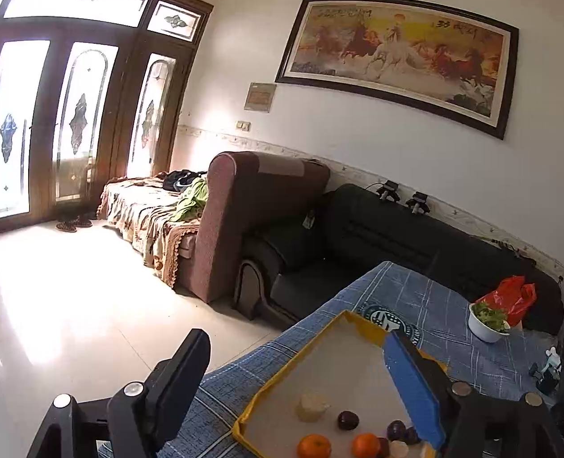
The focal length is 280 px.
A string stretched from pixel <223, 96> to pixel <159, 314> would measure 223.8 centimeters.
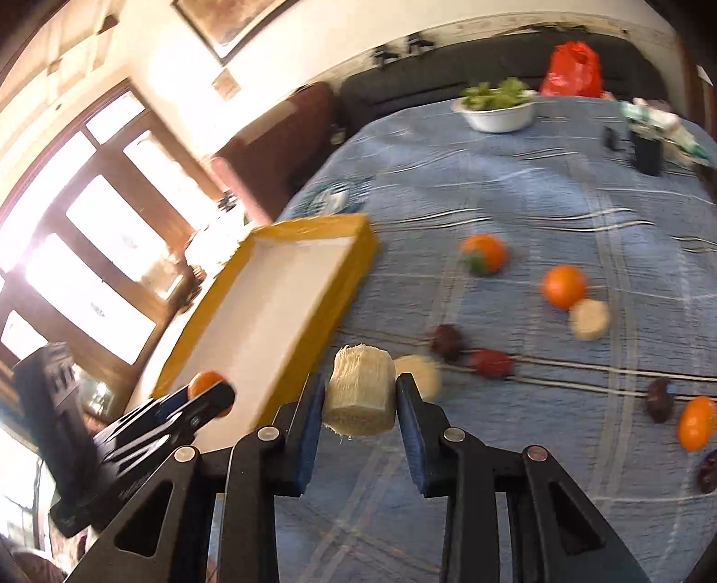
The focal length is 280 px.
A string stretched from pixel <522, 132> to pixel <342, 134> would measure 137.6 centimeters.
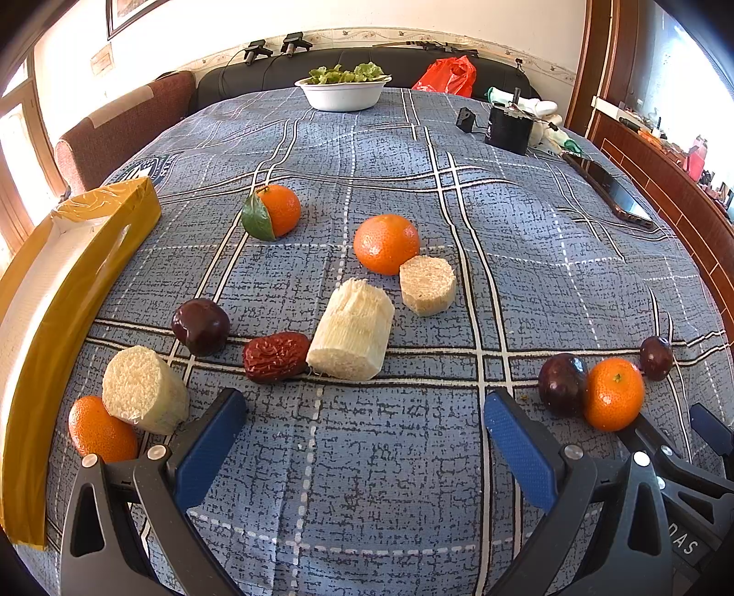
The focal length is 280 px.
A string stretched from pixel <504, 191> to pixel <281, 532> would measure 24.0 centimeters.
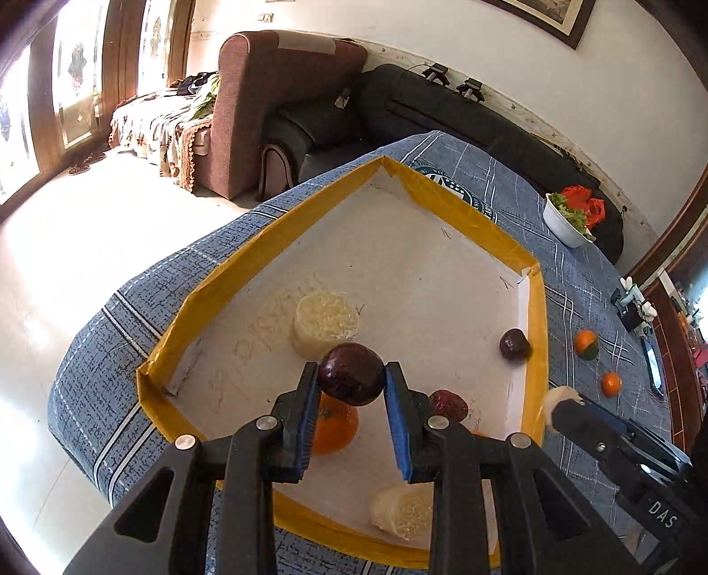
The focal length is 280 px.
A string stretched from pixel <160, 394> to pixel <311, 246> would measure 15.2 centimeters.
